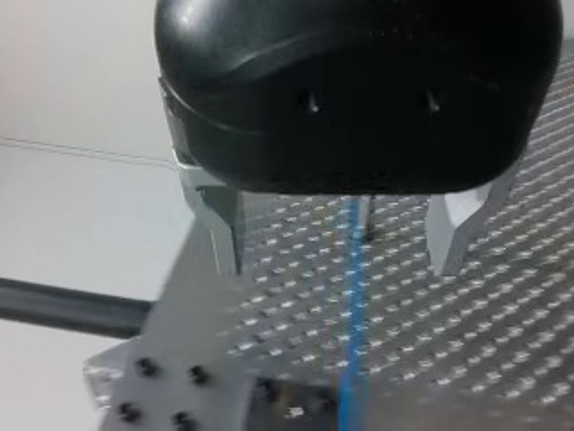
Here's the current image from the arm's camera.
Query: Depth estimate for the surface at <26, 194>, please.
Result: ~1.54 m
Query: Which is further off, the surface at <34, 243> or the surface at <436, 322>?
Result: The surface at <34, 243>
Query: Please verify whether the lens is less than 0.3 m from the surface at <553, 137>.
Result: No
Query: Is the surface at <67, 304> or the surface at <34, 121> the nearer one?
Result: The surface at <67, 304>
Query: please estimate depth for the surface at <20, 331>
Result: ~1.20 m
